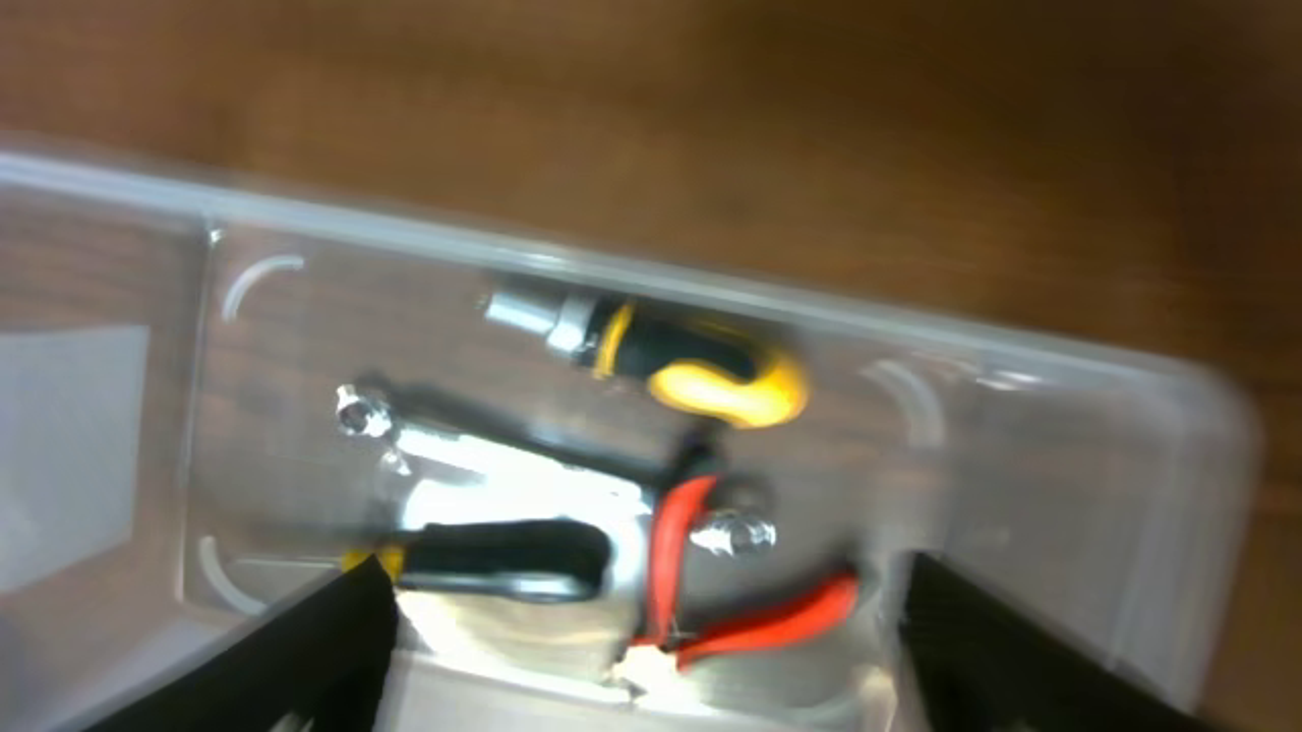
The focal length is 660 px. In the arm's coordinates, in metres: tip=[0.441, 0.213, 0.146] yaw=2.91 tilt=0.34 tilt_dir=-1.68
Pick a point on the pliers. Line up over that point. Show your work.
Pliers: at (788, 623)
Going straight down, the gripper lands at: (665, 420)
Offset right in the picture ≈ 0.048 m
Offset up in the picture ≈ -0.079 m
Picture right, in the arm's axes = (cos(yaw), sin(yaw)) = (cos(2.91), sin(2.91)) = (-0.973, 0.230)
Picture up, in the arm's axes = (-sin(yaw), cos(yaw)) = (-0.230, -0.973)
Move = offset right · picture right + offset up · picture up = 0.048 · (-0.973, 0.230) + (-0.079) · (-0.230, -0.973) = (-0.029, 0.088) m
Target = tip + move = (0.441, 0.213) + (-0.029, 0.088) = (0.412, 0.301) m
Distance to move = √((-0.029)² + 0.088²) = 0.093 m
Lined up to begin with (within 0.02 m)? 0.093 ≥ 0.02, so no
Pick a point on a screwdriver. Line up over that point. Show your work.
Screwdriver: at (717, 373)
Going straight down, the gripper lands at: (665, 420)
Offset right in the picture ≈ 0.018 m
Offset up in the picture ≈ 0.021 m
Picture right, in the arm's axes = (cos(yaw), sin(yaw)) = (cos(2.91), sin(2.91)) = (-0.973, 0.230)
Picture up, in the arm's axes = (-sin(yaw), cos(yaw)) = (-0.230, -0.973)
Move = offset right · picture right + offset up · picture up = 0.018 · (-0.973, 0.230) + 0.021 · (-0.230, -0.973) = (-0.022, -0.016) m
Target = tip + move = (0.441, 0.213) + (-0.022, -0.016) = (0.419, 0.197) m
Distance to move = √((-0.022)² + (-0.016)²) = 0.027 m
Lined up to begin with (within 0.02 m)? 0.027 ≥ 0.02, so no
